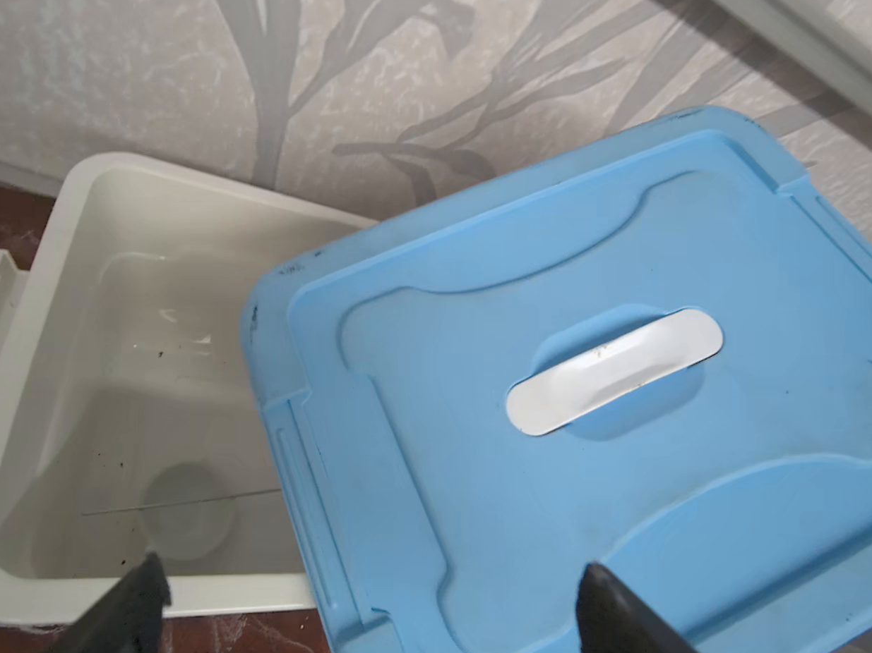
[request] If a marble started at the white bin located at 75,181 and rolled straight toward the left edge of the photo, would it cross the photo's centre line?
[reply] no
[request] For a narrow frame that holds only half the photo, right or left, which half should go in so the part of the white bin located at 75,181 is excluded?
[reply] right
